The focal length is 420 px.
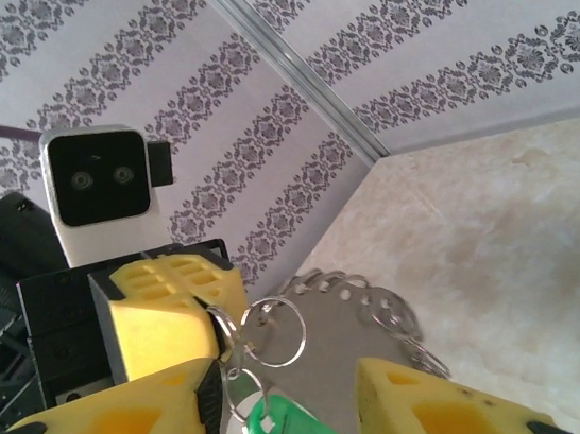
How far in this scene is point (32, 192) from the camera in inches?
26.00

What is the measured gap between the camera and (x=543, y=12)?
1.481ft

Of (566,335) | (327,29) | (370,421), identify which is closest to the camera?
(370,421)

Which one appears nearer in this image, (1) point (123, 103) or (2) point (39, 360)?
(2) point (39, 360)

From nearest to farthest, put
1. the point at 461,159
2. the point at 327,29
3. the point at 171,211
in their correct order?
1. the point at 461,159
2. the point at 327,29
3. the point at 171,211

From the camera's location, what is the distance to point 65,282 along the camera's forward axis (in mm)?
177

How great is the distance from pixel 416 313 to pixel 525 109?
1.074 ft

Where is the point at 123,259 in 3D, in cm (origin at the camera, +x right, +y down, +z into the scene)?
(-7.7, 2.0, 19.2)

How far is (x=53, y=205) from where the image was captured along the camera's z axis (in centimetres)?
18.0

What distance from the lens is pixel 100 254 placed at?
0.643 ft

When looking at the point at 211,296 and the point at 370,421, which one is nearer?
the point at 370,421

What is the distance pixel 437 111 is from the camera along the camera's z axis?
685 mm

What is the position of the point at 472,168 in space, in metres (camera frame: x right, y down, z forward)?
(0.249, -0.067, 0.573)

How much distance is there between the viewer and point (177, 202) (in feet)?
2.456

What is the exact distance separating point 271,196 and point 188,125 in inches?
8.02

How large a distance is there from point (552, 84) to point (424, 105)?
0.678ft

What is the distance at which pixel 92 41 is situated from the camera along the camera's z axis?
0.692 meters

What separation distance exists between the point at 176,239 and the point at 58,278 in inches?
22.89

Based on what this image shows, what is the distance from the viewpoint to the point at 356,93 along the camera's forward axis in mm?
787

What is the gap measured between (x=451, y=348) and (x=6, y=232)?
0.373m

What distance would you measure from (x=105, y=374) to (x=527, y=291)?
352mm

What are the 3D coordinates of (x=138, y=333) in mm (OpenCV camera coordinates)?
(-50, 39, 137)

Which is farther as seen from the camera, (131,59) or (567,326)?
(131,59)
